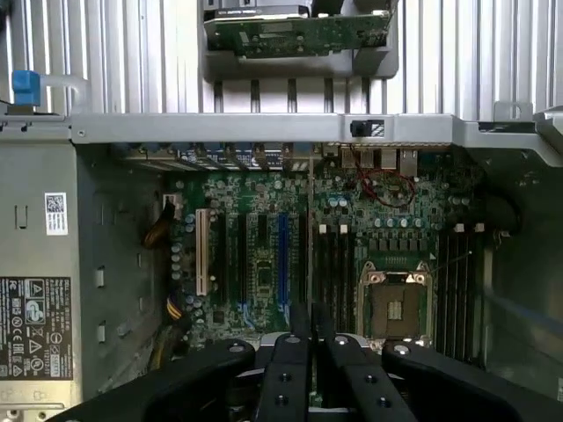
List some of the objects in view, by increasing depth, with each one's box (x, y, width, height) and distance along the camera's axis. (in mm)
green circuit board: [208, 13, 182, 46]; 314 mm
red wire: [350, 145, 66, 63]; 347 mm
green computer motherboard: [169, 152, 313, 197]; 352 mm
gray plastic bracket: [201, 0, 197, 82]; 363 mm
silver metal computer case: [0, 0, 563, 421]; 368 mm
gray plastic bracket: [494, 101, 39, 20]; 368 mm

